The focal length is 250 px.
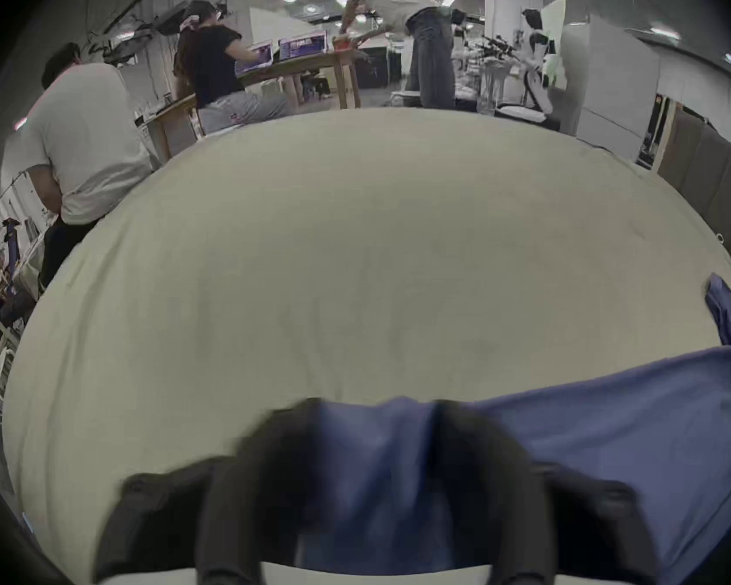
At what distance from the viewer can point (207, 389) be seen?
12.0 centimetres

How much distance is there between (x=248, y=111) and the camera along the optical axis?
38.44 inches

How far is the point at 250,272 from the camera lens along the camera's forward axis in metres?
0.179

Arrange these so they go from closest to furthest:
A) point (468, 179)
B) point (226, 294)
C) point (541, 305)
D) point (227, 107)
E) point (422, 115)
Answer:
1. point (541, 305)
2. point (226, 294)
3. point (468, 179)
4. point (422, 115)
5. point (227, 107)

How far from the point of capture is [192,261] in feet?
0.651

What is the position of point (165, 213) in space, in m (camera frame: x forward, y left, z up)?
(0.293, 0.310, 0.122)

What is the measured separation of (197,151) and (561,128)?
3.500m

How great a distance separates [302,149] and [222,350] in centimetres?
36.4

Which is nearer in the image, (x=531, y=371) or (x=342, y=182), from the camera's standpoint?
(x=531, y=371)

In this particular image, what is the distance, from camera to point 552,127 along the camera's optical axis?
164.4cm

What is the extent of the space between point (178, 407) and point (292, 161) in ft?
1.133

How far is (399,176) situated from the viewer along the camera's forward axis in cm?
26.5

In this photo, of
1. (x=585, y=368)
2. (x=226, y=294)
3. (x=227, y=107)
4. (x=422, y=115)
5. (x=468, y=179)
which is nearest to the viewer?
(x=585, y=368)

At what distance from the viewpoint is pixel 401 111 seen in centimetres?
57.6

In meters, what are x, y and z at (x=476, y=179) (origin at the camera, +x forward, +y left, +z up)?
(0.255, -0.130, 0.134)

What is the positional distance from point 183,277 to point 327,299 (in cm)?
14.5

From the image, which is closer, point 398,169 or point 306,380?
point 306,380

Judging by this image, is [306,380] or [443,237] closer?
[306,380]

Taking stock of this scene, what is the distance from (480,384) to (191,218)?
1.142 feet

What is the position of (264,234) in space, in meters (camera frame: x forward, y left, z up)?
(0.210, 0.092, 0.053)

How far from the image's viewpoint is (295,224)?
21.4 centimetres

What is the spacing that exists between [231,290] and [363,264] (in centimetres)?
10.0

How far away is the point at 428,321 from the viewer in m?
0.139
